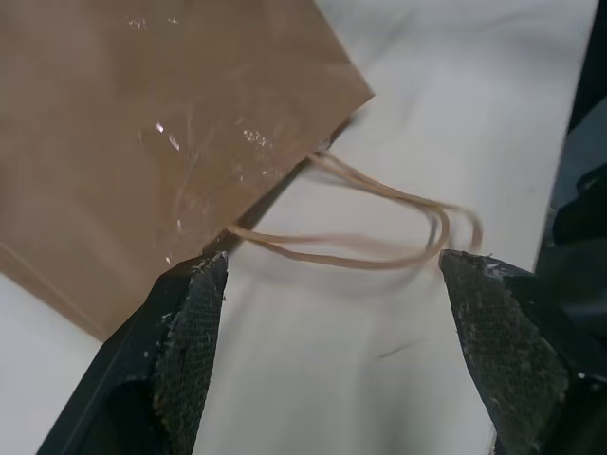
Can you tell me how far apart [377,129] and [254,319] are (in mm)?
143

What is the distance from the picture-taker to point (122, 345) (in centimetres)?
6.3

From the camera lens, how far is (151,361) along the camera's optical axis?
60 millimetres

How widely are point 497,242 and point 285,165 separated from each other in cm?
11.1

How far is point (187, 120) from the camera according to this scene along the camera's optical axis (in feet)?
0.551

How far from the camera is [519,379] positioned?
68mm

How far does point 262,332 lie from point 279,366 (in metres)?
0.016

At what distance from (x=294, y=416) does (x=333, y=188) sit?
11.3cm

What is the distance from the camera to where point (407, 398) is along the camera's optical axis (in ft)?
0.444

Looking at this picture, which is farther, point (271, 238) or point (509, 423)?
point (271, 238)

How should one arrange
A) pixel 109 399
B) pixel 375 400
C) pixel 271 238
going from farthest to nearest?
pixel 271 238 > pixel 375 400 > pixel 109 399

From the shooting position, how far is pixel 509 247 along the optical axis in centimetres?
17.9

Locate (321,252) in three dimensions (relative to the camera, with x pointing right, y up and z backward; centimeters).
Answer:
(0.9, -1.0, -17.5)

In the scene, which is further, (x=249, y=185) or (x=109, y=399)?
(x=249, y=185)

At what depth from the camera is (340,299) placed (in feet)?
0.528

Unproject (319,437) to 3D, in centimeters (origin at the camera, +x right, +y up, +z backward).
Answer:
(0.6, -7.0, -12.7)

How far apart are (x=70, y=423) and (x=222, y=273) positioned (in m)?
0.050

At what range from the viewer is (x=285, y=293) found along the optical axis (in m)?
0.162

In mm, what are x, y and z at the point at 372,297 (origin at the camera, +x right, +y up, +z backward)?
(30, -28, -161)

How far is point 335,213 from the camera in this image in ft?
0.620

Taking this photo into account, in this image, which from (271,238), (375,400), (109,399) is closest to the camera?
(109,399)

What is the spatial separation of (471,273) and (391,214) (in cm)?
10.4

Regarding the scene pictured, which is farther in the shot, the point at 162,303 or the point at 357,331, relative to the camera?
the point at 357,331
